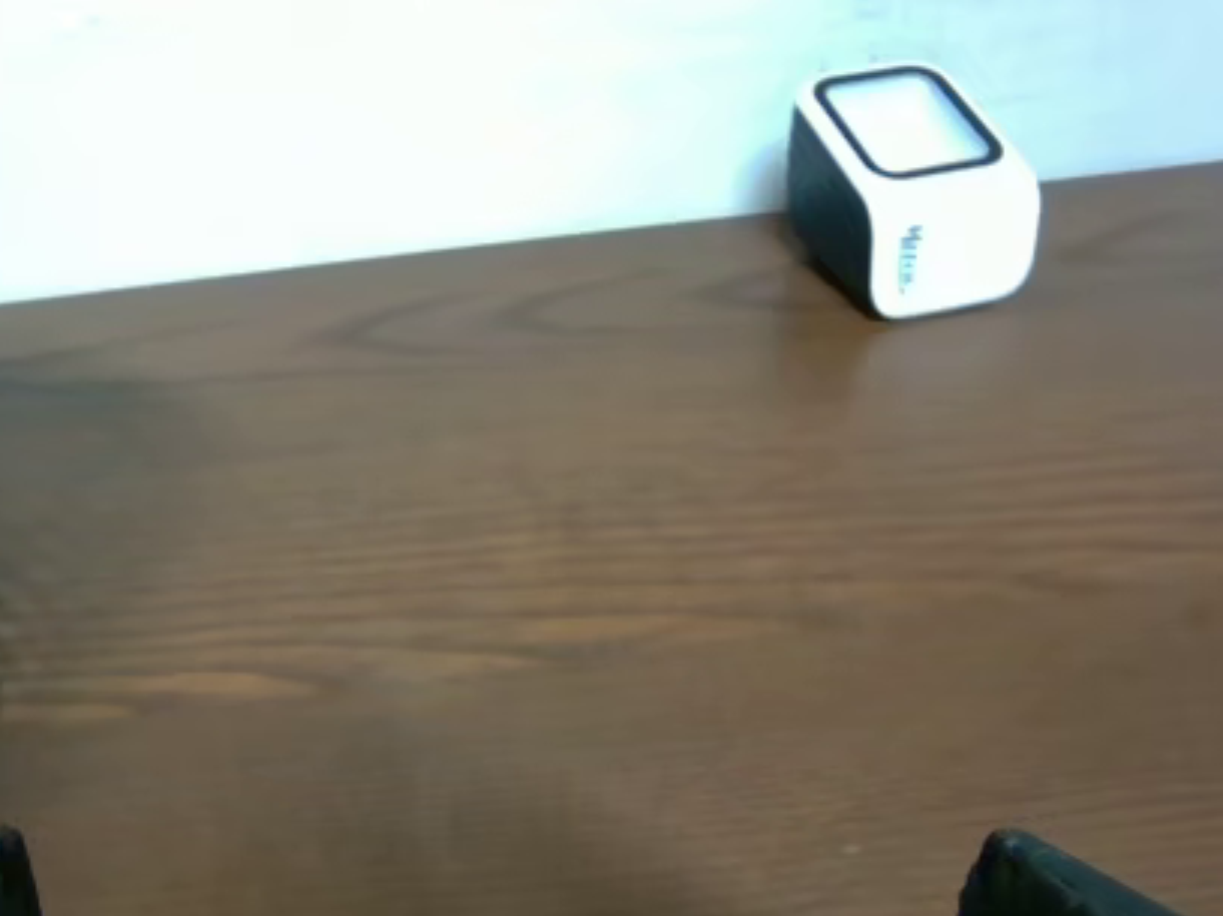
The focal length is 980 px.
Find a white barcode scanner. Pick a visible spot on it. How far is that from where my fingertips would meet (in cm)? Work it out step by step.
Where the fingertips would meet: at (481, 884), depth ≈ 9.5 cm
White barcode scanner: at (914, 187), depth ≈ 45.3 cm
Ahead = object depth − fingertip depth = 45.3 − 9.5 = 35.8 cm
Right of the fingertips ≈ 19.9 cm
Down from the fingertips ≈ -19.7 cm
Distance = √(ahead² + right² + down²) = √(35.8² + 19.9² + (-19.7)²) = 45.5 cm
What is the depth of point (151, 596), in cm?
36.7
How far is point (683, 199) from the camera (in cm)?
59.3
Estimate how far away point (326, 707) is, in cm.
31.6
